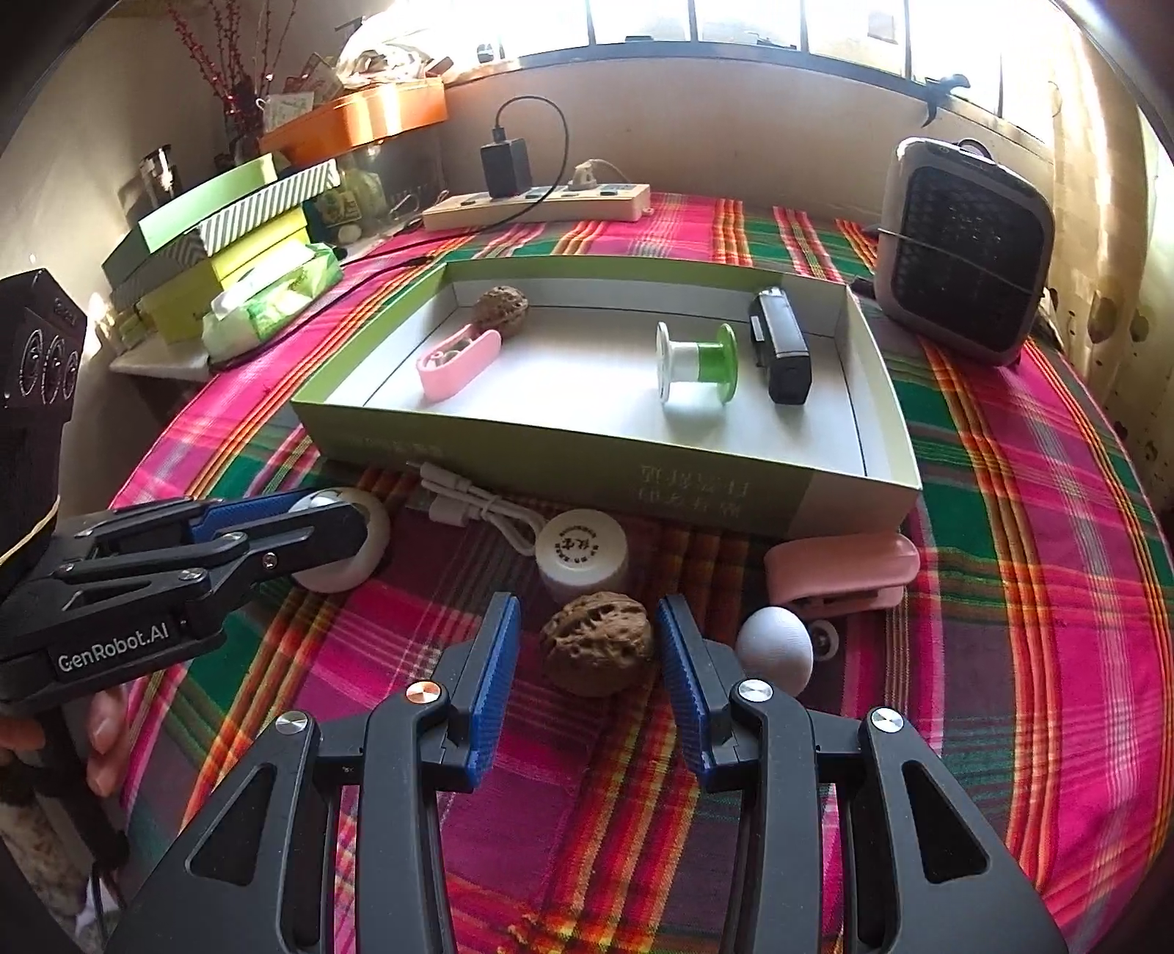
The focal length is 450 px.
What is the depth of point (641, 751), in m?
0.106
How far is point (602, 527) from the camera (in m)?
0.132
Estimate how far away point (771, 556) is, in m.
0.123
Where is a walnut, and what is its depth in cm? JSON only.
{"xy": [596, 643], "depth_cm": 10.4}
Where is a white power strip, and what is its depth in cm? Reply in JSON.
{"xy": [613, 203], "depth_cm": 37.0}
